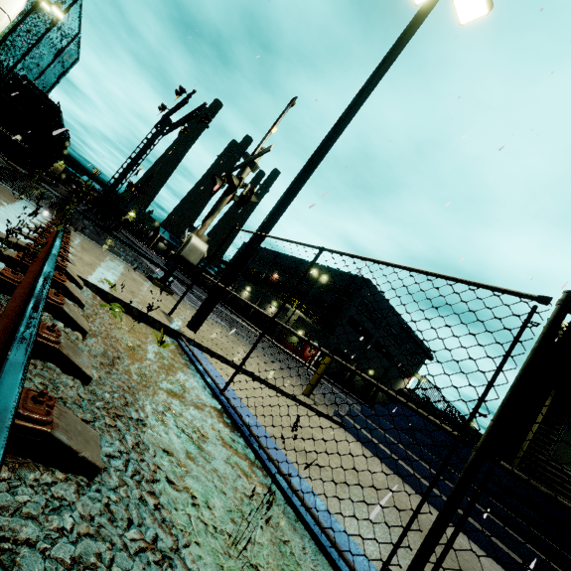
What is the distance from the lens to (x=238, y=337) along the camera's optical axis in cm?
1099

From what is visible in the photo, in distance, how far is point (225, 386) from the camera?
3.56 meters

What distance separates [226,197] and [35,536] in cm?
858

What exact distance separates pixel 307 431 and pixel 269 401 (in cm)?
72

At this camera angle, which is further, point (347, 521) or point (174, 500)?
point (347, 521)

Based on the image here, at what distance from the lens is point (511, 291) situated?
2203 mm

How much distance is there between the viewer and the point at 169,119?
23.0 metres

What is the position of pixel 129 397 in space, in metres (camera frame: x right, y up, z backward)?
(-1.09, -0.78, -2.18)

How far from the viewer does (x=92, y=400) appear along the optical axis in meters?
1.79

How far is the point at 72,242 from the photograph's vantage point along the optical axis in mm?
6081

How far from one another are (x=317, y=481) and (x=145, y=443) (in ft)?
6.32

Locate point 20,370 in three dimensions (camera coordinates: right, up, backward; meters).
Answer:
(-0.87, -0.28, -1.01)

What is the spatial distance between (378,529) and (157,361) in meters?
2.70

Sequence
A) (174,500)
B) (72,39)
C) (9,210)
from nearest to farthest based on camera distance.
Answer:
(174,500)
(9,210)
(72,39)

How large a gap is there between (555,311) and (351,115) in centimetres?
567

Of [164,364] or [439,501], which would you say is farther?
[439,501]

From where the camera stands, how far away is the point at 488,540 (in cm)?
521

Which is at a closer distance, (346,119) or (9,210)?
(9,210)

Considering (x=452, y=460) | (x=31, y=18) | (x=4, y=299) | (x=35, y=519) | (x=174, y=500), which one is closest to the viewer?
(x=35, y=519)

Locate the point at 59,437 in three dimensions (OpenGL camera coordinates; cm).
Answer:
(-84, -56, -115)

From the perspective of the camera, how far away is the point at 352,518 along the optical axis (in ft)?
9.10

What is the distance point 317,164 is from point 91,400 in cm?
565

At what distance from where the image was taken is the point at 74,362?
1.81 meters
